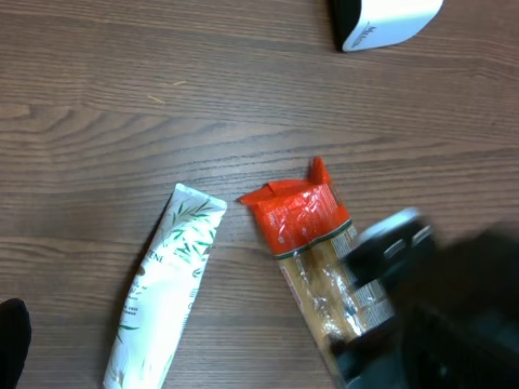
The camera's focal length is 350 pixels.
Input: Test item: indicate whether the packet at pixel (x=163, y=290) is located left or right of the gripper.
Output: left
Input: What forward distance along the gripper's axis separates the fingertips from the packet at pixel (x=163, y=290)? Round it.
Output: about 16 centimetres
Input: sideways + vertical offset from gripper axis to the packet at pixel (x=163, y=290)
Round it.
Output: 4 centimetres left, 13 centimetres down
